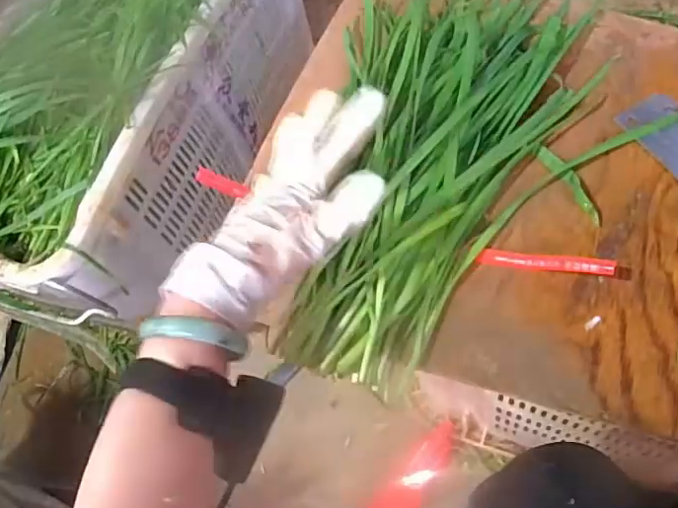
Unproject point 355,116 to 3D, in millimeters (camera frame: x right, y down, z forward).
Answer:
(10, -96, 417)

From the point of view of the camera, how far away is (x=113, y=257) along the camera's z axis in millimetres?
661

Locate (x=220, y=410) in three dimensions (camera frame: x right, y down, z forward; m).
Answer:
(-0.081, 0.102, 0.392)

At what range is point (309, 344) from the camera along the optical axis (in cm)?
42.9

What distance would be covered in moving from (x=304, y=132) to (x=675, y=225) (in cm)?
29.5

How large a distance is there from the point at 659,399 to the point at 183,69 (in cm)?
62.1

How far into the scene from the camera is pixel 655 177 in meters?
0.449

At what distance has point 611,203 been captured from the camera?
0.445 metres

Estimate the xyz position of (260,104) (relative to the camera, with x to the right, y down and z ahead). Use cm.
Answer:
(-12.5, -23.3, 92.4)

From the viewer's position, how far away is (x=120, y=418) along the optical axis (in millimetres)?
314

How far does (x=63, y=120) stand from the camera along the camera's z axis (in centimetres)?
75.5

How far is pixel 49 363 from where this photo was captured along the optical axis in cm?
96.1

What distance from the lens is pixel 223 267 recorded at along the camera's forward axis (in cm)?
35.9

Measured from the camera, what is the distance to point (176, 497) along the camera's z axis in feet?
0.968
